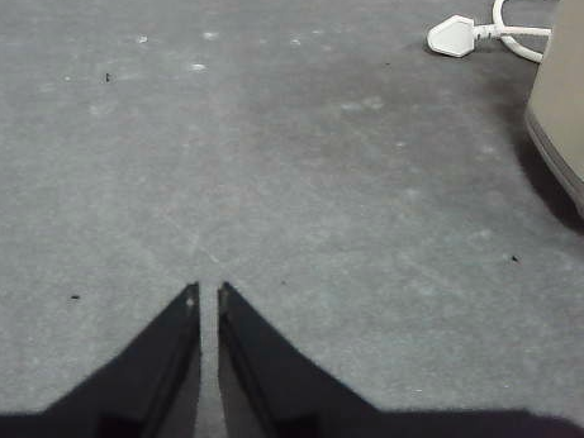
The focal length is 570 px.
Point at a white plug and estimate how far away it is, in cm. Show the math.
Position in the image: (456, 36)
Edge pixels: (428, 31), (475, 39)
Size in pixels = √((475 − 428)² + (39 − 31)²) = 48 px
Physical size ≈ 3.9 cm
Depth = focal length × physical size / size in pixels = 570 × 3.9 / 48 = 46.3 cm
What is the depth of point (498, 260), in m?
0.293
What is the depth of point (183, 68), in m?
0.487
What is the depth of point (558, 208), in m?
0.324
